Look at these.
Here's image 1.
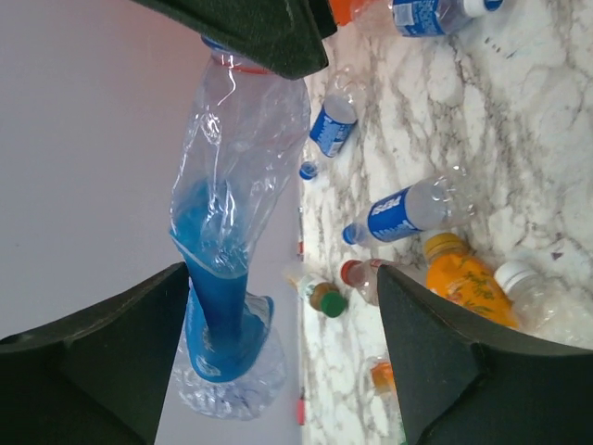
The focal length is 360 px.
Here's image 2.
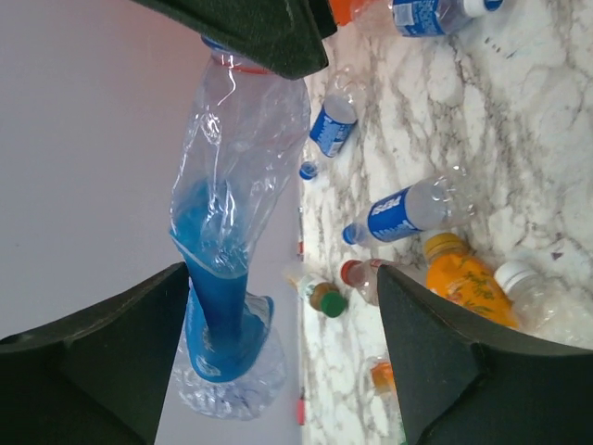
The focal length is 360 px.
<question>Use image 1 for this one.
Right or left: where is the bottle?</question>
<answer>right</answer>
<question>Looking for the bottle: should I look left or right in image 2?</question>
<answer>right</answer>
